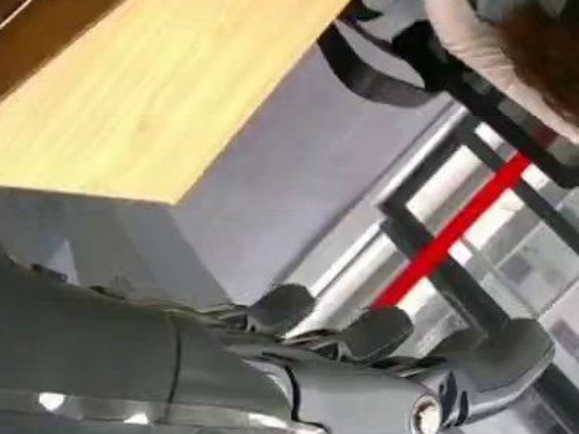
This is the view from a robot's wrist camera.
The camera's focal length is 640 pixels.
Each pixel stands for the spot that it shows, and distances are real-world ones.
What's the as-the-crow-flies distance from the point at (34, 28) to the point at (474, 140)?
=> 3.61 meters
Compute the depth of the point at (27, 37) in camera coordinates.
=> 0.33 meters
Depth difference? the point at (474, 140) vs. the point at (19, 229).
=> 1.80 meters
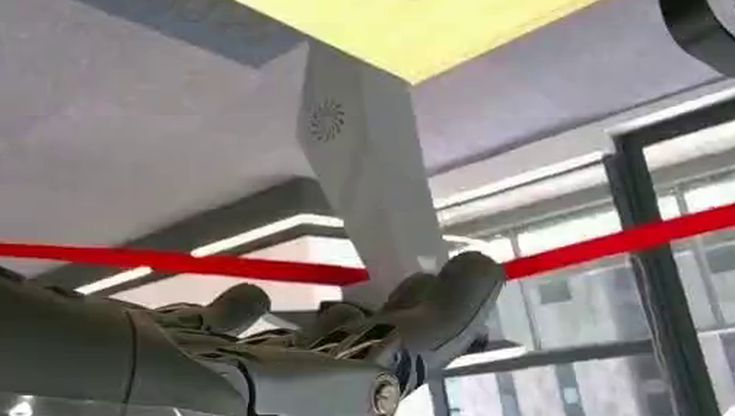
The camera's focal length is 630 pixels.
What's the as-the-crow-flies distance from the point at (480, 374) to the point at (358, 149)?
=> 2.95 meters
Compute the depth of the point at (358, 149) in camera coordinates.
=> 1.35 meters
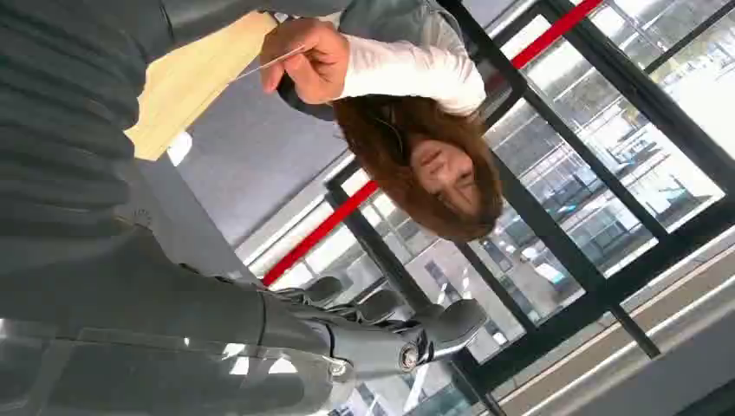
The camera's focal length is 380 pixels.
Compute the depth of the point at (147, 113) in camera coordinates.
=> 0.64 meters
